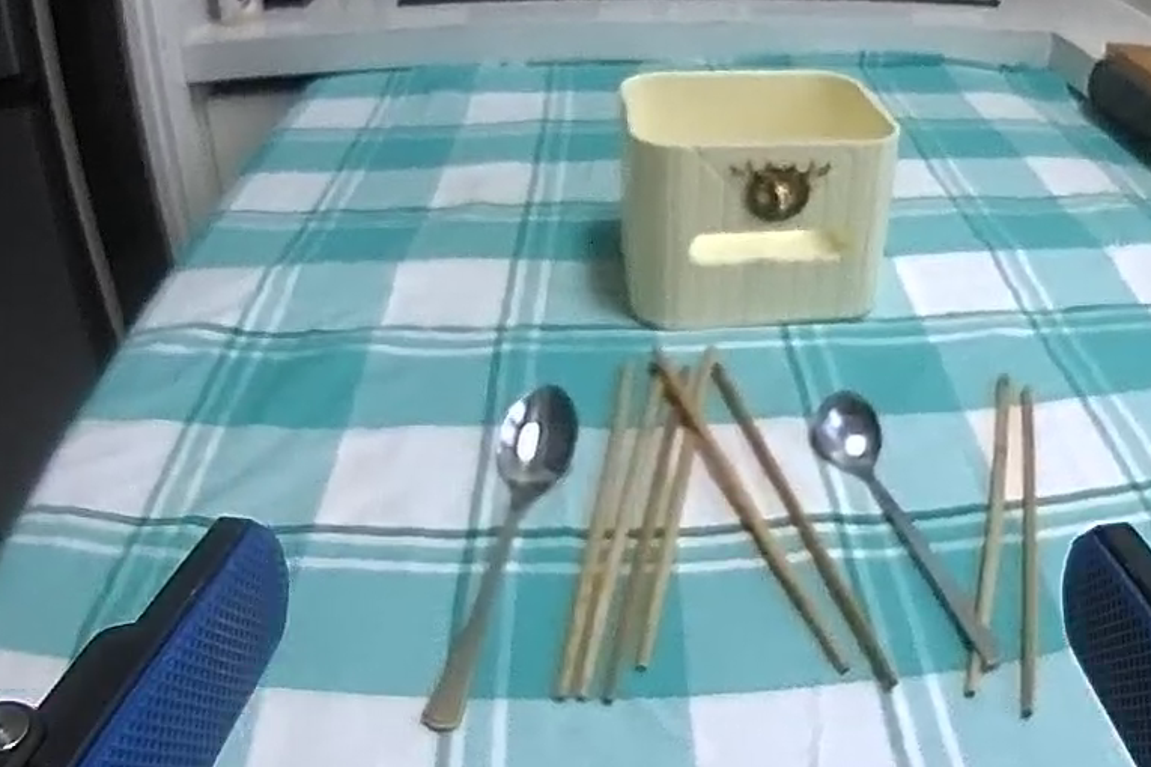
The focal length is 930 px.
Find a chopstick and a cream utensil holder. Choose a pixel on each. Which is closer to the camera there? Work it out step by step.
Chopstick: at (831, 575), depth ~ 39.5 cm
Cream utensil holder: at (756, 196), depth ~ 53.1 cm
Depths: 39.5 < 53.1
Closer to the camera: chopstick
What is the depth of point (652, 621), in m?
0.375
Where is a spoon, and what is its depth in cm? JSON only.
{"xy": [539, 426], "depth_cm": 46.3}
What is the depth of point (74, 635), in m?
0.337
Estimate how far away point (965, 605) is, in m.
0.378
